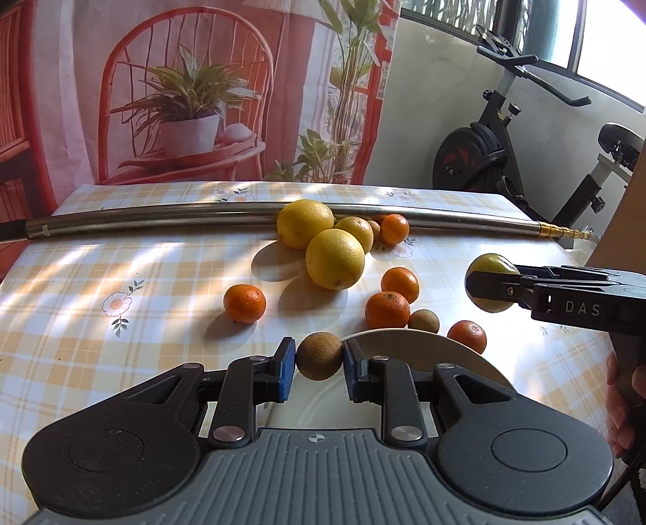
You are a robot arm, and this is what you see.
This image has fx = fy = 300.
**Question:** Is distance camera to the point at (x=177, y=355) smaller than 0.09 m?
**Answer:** no

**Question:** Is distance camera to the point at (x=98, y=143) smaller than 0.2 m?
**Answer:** no

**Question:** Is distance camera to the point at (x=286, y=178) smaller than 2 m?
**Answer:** yes

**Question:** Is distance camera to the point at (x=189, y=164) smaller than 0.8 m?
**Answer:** yes

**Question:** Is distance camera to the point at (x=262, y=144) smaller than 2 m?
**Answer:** yes

